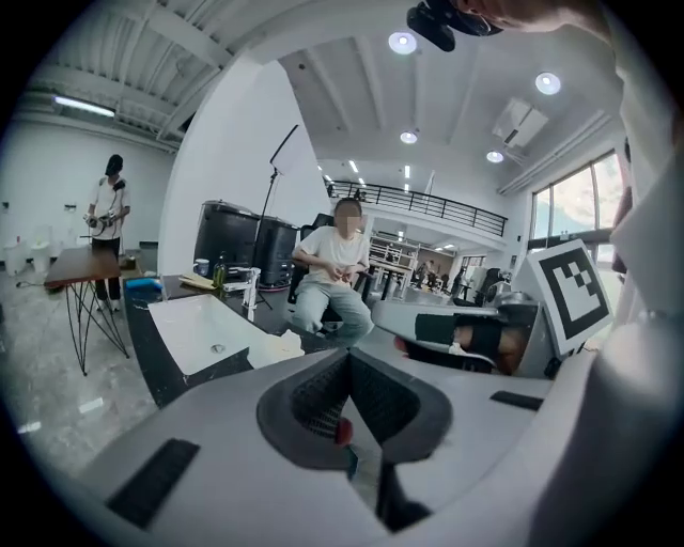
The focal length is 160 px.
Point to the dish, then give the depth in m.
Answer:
[280,345], 0.398 m

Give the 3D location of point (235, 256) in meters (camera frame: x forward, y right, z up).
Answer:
(1.487, -1.125, 0.147)

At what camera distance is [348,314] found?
111.6 centimetres

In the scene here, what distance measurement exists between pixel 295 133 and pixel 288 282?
6.831 ft

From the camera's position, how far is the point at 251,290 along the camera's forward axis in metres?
0.629

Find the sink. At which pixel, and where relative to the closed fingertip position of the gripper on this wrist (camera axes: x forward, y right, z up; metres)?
(204, 332), offset (0.293, -0.455, -0.145)

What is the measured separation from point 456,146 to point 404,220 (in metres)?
3.506

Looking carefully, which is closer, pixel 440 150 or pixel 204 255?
pixel 204 255

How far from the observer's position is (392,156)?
585.5 cm

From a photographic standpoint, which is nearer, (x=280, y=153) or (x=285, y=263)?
(x=280, y=153)

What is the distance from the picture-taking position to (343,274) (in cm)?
120.7

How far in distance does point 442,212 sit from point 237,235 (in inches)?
266.69

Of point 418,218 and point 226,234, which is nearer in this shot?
point 226,234

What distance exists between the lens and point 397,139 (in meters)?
5.038

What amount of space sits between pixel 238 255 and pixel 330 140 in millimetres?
7159

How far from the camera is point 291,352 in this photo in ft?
1.320

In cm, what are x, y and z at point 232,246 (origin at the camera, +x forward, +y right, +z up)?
(143.1, -112.8, 25.1)

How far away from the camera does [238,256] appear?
151.6cm

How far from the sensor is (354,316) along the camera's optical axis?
110.6 cm
